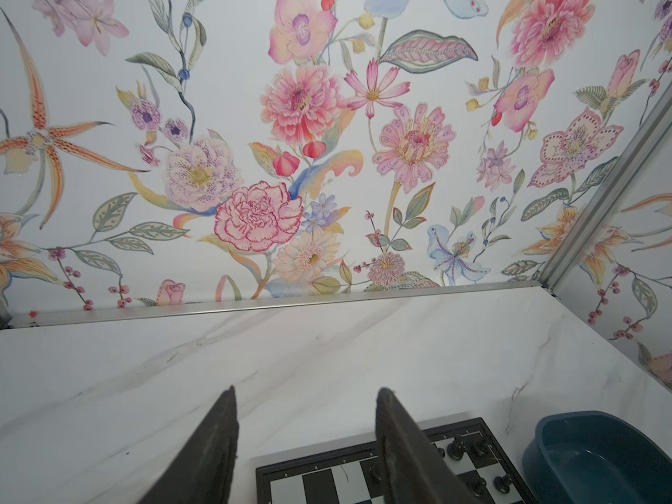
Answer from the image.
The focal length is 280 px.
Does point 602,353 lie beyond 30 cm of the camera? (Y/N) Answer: Y
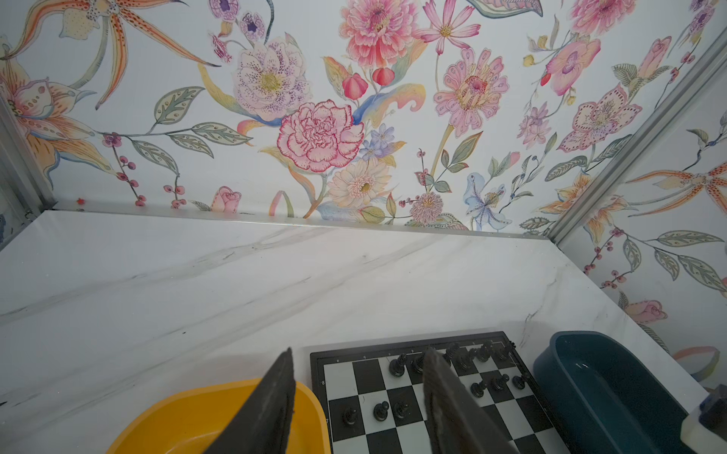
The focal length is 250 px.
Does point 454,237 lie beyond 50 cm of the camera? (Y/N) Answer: Y
